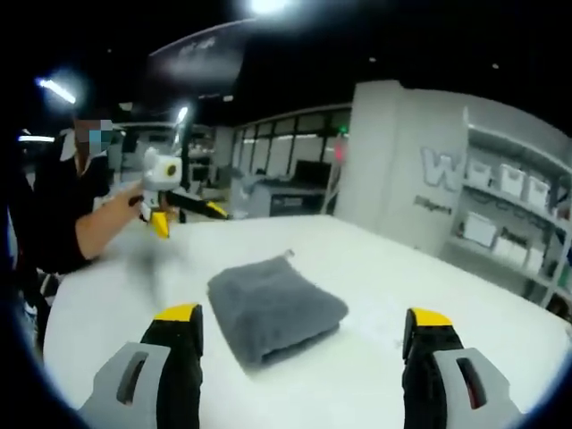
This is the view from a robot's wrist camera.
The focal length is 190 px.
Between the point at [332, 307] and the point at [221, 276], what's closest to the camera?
Should be the point at [332, 307].
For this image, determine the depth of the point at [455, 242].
About 1353mm.
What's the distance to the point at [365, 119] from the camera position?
Close to 2309mm.
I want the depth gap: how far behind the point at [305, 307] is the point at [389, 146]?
Just about 1893mm.
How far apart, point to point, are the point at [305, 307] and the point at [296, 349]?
67mm or so.
